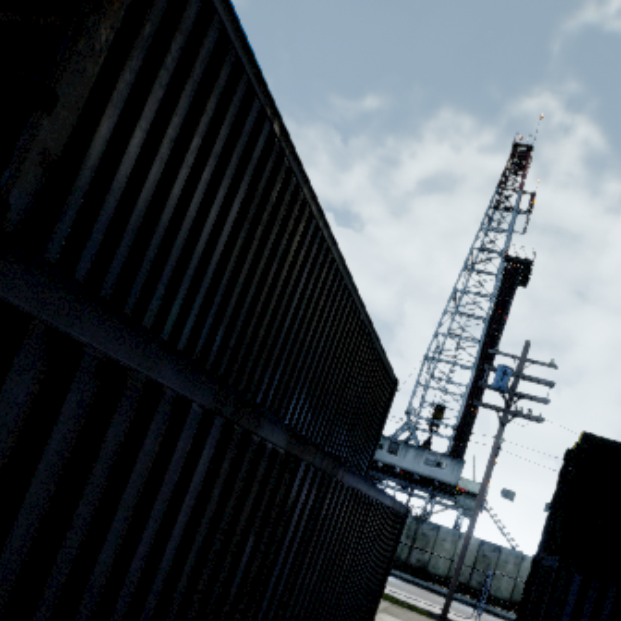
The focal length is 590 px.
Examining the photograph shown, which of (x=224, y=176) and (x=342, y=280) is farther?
(x=342, y=280)

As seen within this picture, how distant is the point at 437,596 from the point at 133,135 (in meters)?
30.0

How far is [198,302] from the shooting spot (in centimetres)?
563

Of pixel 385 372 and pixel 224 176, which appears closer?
pixel 224 176

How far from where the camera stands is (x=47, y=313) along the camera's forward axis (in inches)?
80.3

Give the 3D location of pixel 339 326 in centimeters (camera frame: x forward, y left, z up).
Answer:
(964, -46, -28)

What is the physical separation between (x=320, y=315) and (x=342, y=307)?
95cm

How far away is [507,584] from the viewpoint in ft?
103

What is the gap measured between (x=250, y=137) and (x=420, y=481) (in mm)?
38211

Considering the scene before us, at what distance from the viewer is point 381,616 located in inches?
611

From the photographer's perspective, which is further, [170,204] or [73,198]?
[170,204]

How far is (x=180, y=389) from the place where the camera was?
114 inches

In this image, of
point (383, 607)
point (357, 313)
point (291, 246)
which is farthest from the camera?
point (383, 607)

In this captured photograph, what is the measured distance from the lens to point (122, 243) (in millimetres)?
4531

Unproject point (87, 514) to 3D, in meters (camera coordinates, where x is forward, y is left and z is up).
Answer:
(2.43, 0.95, -0.87)

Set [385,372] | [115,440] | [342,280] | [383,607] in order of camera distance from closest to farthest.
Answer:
[115,440], [342,280], [385,372], [383,607]

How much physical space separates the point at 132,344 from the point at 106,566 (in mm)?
1074

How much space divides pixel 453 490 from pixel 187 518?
38641mm

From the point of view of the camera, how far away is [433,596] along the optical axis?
27.9m

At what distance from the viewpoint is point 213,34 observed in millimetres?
5095

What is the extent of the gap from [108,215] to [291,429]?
2.01m

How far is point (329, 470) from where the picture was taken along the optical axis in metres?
5.72

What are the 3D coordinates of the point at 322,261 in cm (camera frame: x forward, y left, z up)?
(838, -17, 64)
